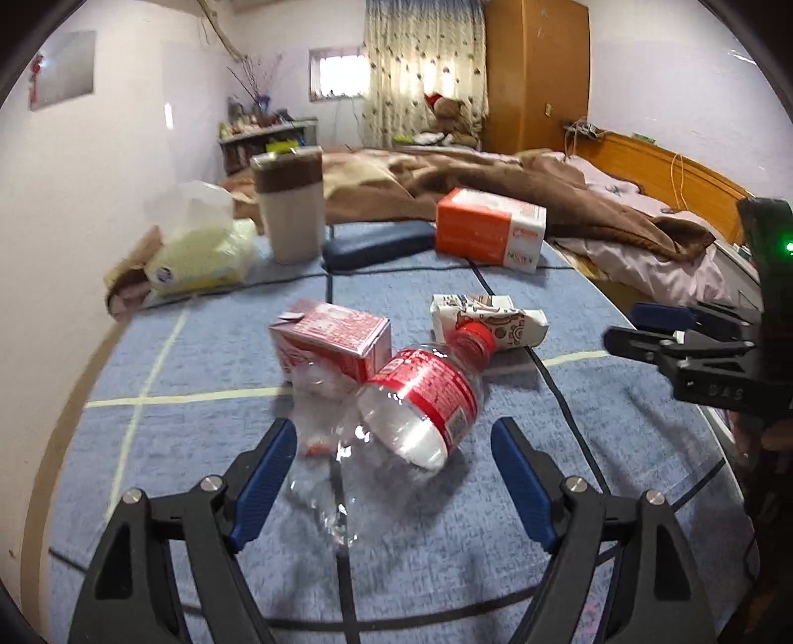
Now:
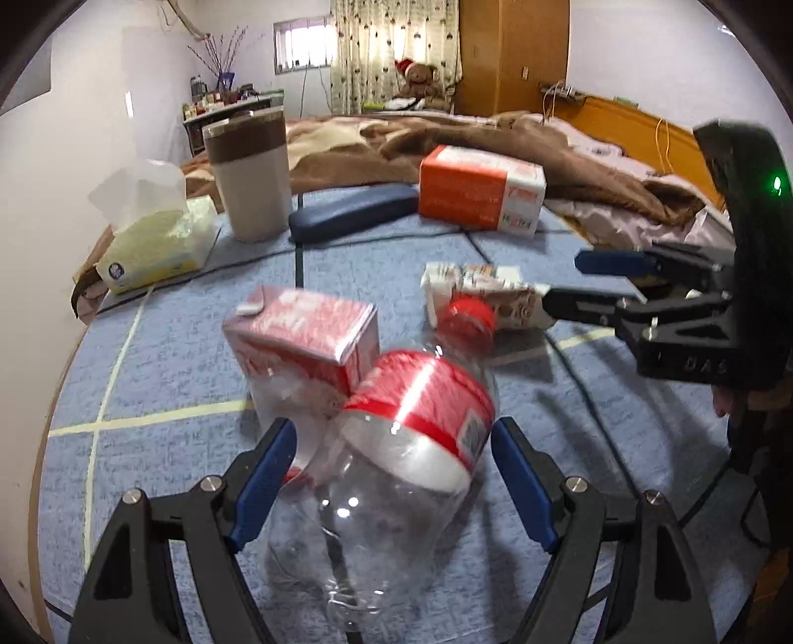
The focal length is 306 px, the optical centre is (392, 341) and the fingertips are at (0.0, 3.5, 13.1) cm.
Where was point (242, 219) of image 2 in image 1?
[281, 243]
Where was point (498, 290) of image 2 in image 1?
[494, 315]
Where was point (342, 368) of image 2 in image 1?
[362, 360]
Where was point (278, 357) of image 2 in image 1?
[312, 353]
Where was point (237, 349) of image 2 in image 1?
[279, 346]
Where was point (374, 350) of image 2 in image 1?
[387, 353]
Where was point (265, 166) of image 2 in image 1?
[304, 199]
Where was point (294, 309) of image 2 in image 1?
[327, 317]
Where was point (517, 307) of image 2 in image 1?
[510, 329]
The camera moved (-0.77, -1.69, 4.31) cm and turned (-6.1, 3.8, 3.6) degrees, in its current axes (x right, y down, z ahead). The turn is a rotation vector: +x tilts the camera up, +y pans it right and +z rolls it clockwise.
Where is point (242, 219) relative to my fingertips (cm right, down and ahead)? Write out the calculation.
Same point in image 1: (281, 243)
Lens distortion: too large to triangulate
Depth by eye ≈ 26.4 cm
Right of the camera ≈ -15.1 cm
Down from the camera ≈ -12.4 cm
From the fingertips = (right, down, depth) - fingertips = (-15.1, -12.4, 26.4) - (0.0, 3.5, 13.1) = (-15.1, -15.9, 13.3) cm
Would closing now pinch that exact spot? no
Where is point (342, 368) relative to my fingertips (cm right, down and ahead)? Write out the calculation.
Same point in image 1: (362, 360)
Lens distortion: small
Corrected for the turn = (362, 360) rotated by (6.1, -3.8, -3.6) degrees = (342, 330)
Parallax in y = 330 - 368 = -38 px
Pixels from centre = 330 - 341 = -11 px
Depth = (focal length · move down - pixels from centre · move ahead) / parallax = (306 · (-1.69) - (-11) · 4.31) / (-38) = (-517.14 - (-47.41)) / (-38) = -469.73 / (-38) = 12.4 cm
Right of the camera = (x - centre x) · depth / focal length = (342 - 392) · 12.4 / 306 = -2.0 cm
Down from the camera = (y - centre y) · depth / focal length = (368 - 341) · 12.4 / 306 = 1.1 cm
From the fingertips = (right, down, depth) - fingertips = (-2.0, 1.1, 12.4) - (0.0, 3.5, 13.1) = (-2.0, -2.4, -0.7) cm
Would closing now pinch that exact spot? no
